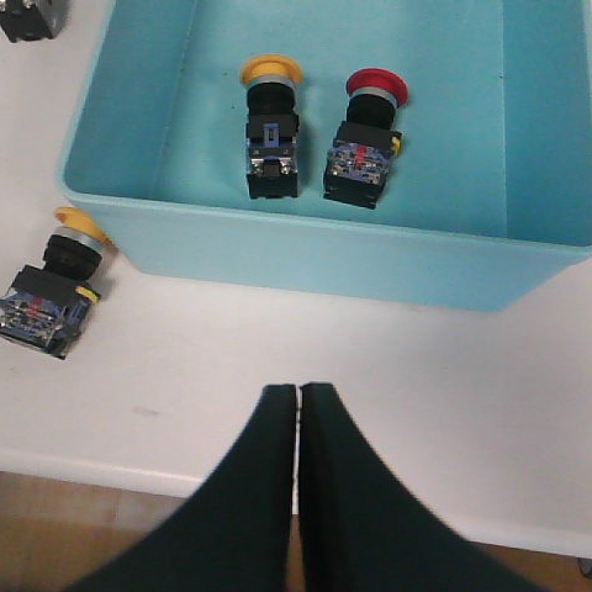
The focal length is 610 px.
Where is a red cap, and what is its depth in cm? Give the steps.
Location: (369, 77)
Endpoints: (349, 78), (407, 90)
Apparent size = sqrt((407 - 349)^2 + (90 - 78)^2) = 59 px
Physical size ≈ 3.7 cm
Depth = focal length * physical size / apparent size = 610 * 3.7 / 59 = 38.3 cm
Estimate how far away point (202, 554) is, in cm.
6.2
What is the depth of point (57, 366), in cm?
33.8
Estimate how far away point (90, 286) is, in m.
0.335
